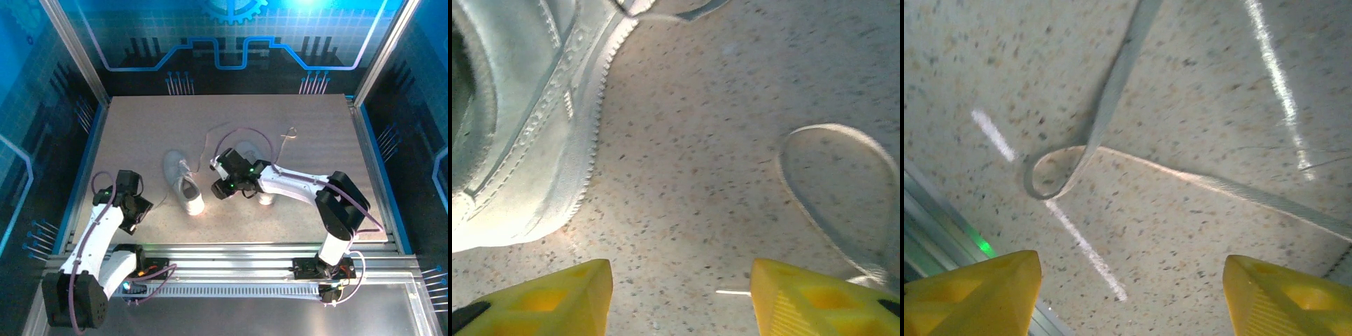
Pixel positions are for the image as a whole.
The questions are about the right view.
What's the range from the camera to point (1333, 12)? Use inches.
It's 5.0 inches away.

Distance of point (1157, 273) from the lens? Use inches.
It's roughly 6.3 inches from the lens.

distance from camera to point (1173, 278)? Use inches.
6.4 inches.

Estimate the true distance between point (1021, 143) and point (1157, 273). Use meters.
~0.105 meters

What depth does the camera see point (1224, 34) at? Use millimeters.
124 millimeters.

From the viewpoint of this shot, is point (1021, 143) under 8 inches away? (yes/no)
yes

